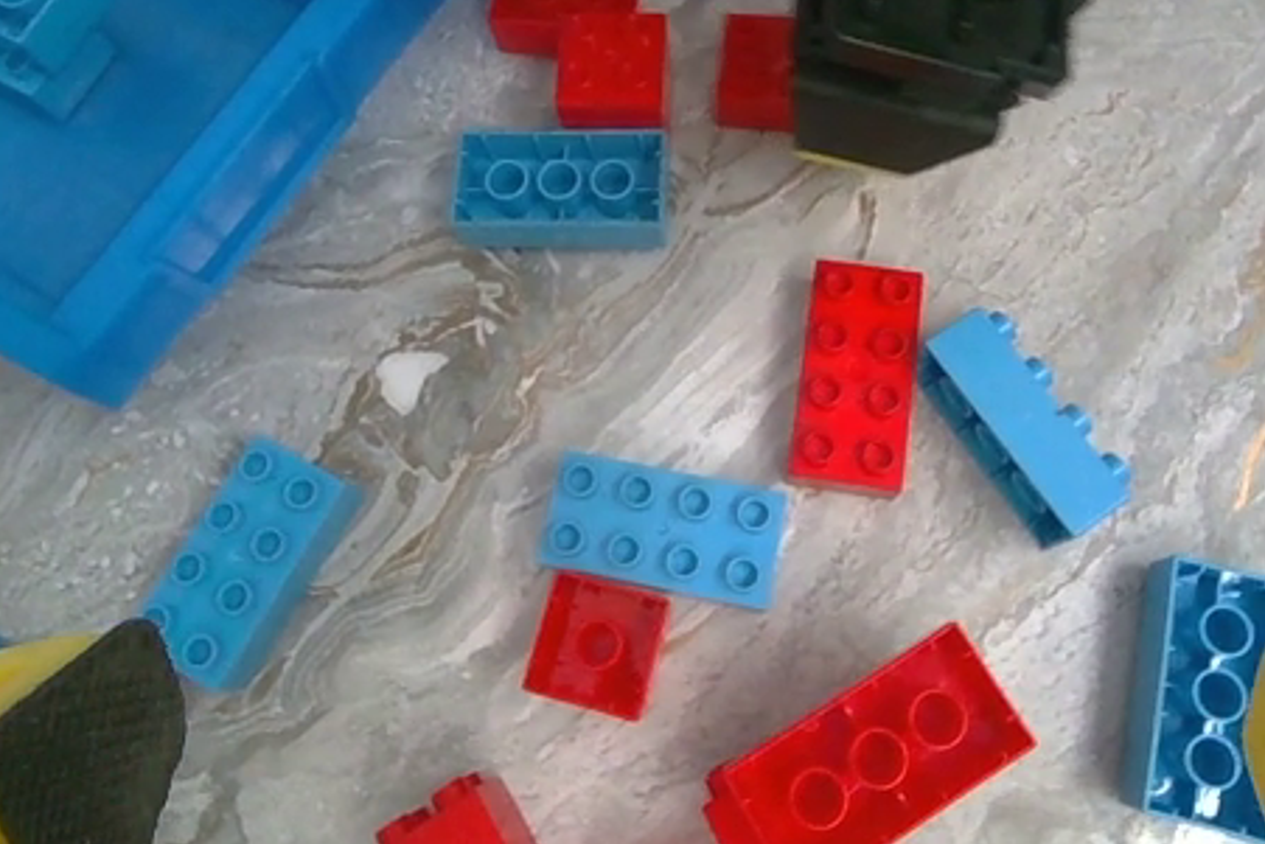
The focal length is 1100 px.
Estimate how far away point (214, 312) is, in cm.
34.7
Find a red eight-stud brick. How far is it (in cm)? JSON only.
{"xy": [859, 377], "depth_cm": 30.9}
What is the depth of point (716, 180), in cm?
35.3
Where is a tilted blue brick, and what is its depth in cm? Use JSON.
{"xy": [1022, 424], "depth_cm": 29.0}
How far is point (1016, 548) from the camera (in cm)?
30.9
